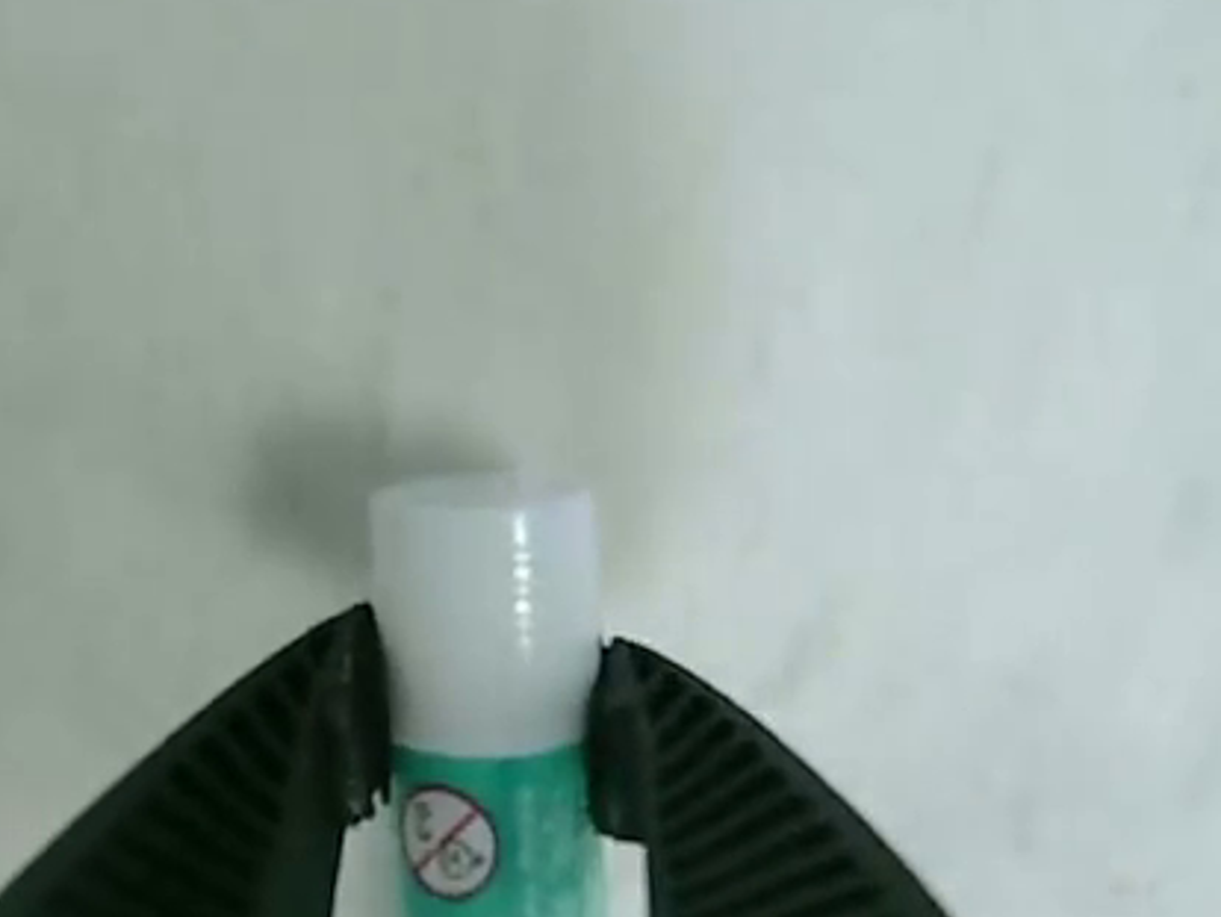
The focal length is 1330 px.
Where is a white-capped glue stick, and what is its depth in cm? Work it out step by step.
Pixel: (482, 579)
Edges: (398, 831), (590, 827)
Size in the image = √((590 - 398)² + (831 - 827)²) = 192 px
Actual size ≈ 1.9 cm
Distance from the camera = focal length · actual size / size in the image = 1330 · 1.9 / 192 = 13.2 cm
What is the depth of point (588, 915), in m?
0.131
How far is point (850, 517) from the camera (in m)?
0.142
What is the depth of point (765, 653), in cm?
14.6
